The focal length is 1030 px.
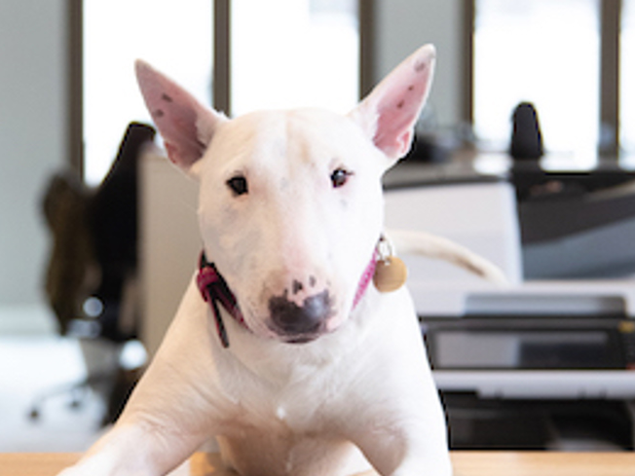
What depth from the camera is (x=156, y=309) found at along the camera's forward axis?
1906 millimetres

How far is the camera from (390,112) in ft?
3.08

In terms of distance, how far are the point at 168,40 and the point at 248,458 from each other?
6.46 meters

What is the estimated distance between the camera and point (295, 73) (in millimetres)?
7238

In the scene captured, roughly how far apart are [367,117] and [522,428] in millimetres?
699

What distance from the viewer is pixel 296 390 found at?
2.85 ft

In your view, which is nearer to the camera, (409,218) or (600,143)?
(409,218)

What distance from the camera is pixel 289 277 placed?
2.49 ft

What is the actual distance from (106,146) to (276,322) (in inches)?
260

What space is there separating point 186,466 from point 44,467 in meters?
0.14

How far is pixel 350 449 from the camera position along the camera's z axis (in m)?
0.97

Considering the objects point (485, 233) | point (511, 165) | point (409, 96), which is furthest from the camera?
point (511, 165)

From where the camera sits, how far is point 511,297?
155cm

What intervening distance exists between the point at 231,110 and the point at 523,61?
2.10m

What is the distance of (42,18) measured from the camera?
6850 mm

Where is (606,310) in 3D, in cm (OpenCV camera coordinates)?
(43, 11, 155)

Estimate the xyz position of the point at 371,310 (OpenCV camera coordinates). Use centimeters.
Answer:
(5, 6, 88)

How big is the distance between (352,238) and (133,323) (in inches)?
131

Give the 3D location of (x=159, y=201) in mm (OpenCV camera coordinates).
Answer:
(-311, -73, 2015)

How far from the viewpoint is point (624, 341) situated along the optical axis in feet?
4.77

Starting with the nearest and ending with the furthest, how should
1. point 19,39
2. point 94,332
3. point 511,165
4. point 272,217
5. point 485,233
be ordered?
point 272,217 → point 485,233 → point 511,165 → point 94,332 → point 19,39

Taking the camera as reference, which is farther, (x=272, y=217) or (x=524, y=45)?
(x=524, y=45)

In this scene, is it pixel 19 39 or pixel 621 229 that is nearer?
pixel 621 229
